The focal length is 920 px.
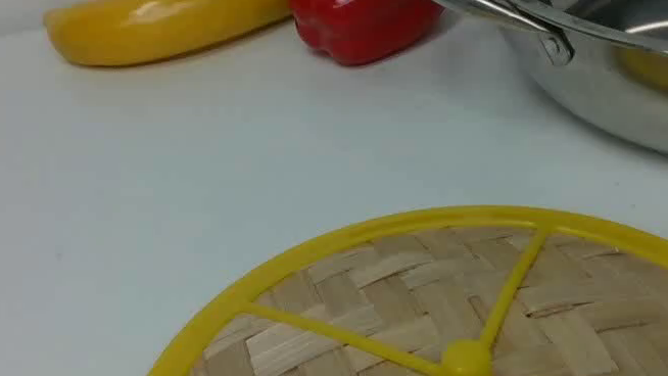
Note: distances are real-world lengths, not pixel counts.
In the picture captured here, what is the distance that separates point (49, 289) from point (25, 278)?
0.046ft

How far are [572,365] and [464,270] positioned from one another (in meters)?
0.061

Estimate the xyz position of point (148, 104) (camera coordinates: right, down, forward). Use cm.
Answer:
(-9.2, -4.1, 46.7)

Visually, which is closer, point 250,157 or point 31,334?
point 31,334

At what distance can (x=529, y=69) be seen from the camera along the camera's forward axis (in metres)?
0.404

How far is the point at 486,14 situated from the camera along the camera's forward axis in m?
0.374

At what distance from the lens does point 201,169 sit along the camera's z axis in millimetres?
419

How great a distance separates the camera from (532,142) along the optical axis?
16.09 inches

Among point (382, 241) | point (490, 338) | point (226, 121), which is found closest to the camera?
point (490, 338)

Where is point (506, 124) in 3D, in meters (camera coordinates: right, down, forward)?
(0.079, -0.029, 0.422)

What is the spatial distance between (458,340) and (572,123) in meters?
0.170

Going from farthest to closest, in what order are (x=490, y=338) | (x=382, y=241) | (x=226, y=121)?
(x=226, y=121), (x=382, y=241), (x=490, y=338)

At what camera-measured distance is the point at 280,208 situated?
39.0 cm

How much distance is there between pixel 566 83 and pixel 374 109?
0.098m

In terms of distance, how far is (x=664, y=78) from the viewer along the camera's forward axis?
33.8 cm

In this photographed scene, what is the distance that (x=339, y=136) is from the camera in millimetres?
429

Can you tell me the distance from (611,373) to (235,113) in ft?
0.795

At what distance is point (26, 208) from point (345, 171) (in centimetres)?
14.0

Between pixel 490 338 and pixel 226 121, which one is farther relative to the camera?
pixel 226 121

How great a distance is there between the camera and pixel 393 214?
14.94 inches

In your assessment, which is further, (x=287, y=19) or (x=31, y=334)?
(x=287, y=19)

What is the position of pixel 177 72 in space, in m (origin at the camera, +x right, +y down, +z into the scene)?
(-0.081, -0.060, 0.491)

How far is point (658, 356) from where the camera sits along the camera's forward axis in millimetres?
278
